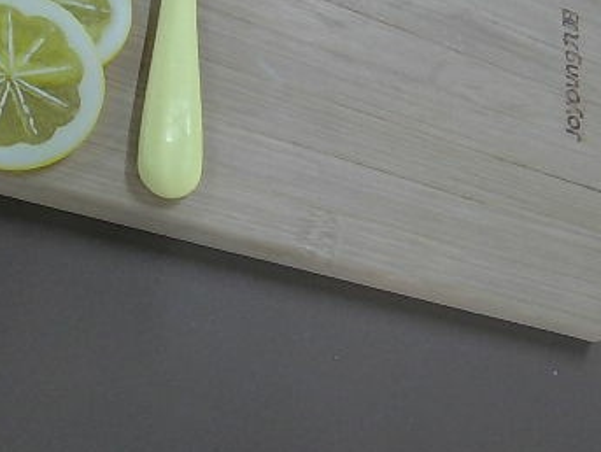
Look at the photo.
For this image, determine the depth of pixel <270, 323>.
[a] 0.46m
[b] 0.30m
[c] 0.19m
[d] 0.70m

b

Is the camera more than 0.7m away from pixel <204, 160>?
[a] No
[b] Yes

a

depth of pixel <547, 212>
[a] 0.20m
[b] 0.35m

b

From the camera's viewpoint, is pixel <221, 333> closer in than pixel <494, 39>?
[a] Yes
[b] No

a

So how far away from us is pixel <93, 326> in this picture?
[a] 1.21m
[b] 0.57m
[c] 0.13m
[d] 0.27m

d

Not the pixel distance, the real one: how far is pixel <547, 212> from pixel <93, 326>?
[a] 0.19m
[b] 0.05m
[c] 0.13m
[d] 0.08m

a

